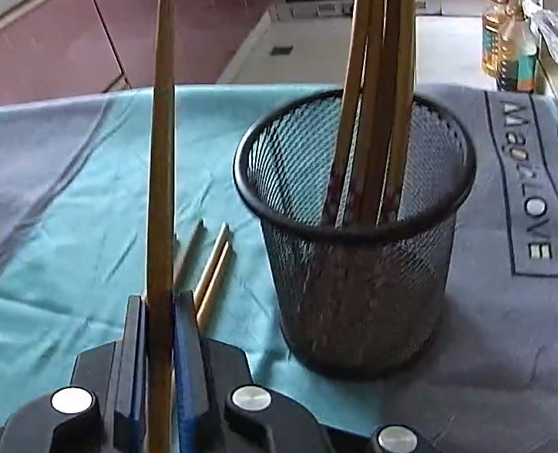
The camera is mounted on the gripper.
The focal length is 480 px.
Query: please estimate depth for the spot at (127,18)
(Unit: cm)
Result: The camera is 119.8 cm from the spot at (127,18).
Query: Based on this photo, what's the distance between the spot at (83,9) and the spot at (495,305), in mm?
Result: It comes to 1134 mm.
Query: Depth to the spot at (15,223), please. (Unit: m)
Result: 0.319 m from the camera.
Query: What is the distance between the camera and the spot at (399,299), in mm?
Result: Approximately 168 mm.
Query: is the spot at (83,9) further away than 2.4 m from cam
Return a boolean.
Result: false
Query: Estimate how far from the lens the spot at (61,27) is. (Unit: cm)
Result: The camera is 94.3 cm from the spot at (61,27).
